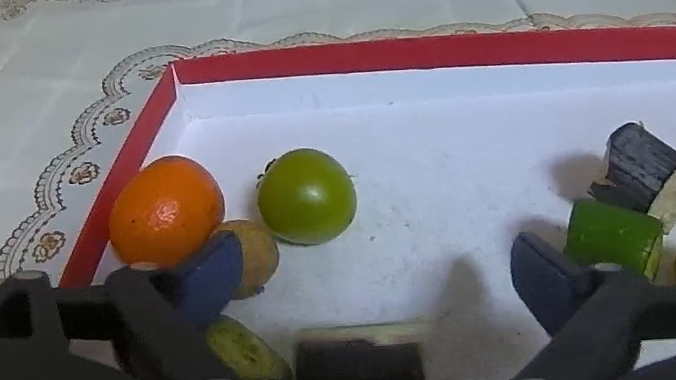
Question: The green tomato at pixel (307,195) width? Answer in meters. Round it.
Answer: 0.04 m.

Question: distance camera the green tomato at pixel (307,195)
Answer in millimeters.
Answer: 185 mm.

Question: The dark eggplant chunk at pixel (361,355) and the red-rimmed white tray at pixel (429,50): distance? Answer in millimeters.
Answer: 173 mm.

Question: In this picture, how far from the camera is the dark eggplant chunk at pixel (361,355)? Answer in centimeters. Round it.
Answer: 12 cm.

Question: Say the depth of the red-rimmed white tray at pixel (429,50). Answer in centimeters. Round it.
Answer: 27 cm.

